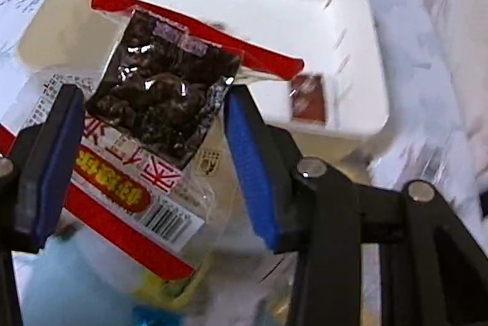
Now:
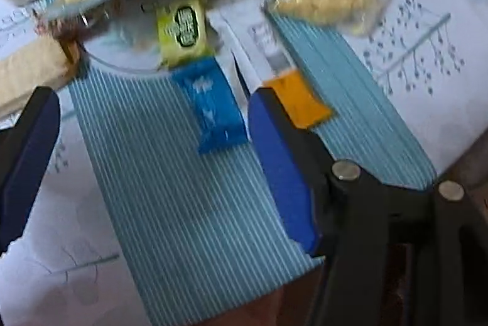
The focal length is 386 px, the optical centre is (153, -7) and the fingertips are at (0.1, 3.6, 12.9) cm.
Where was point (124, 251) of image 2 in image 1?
out of view
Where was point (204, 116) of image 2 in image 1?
out of view
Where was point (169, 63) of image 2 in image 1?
[139, 297]
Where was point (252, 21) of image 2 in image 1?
[242, 312]
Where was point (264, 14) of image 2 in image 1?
[257, 310]
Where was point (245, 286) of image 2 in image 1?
out of view
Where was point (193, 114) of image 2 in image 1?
out of view
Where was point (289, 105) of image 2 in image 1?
out of view
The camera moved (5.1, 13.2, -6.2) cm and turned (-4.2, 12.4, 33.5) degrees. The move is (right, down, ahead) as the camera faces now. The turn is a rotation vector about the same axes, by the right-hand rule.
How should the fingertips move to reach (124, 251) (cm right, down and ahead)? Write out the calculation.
Match in image 1: out of view, so can't triangulate
Depth by eye: about 23.0 cm
Right of the camera: about -2.1 cm
Down from the camera: about 18.3 cm
From the fingertips = (right, down, depth) - fingertips = (-2.1, 18.3, 23.0) - (0.1, 3.6, 12.9) = (-2.2, 14.7, 10.1) cm
Between the fingers? no
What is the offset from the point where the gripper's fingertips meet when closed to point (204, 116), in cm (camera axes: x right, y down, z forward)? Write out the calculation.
Match in image 1: out of view, so can't triangulate
Depth by eye: about 26.3 cm
Right of the camera: about 3.6 cm
Down from the camera: about 8.7 cm
From the fingertips = (right, down, depth) - fingertips = (3.6, 8.7, 26.3) - (0.1, 3.6, 12.9) = (3.5, 5.1, 13.4) cm
Between the fingers? no
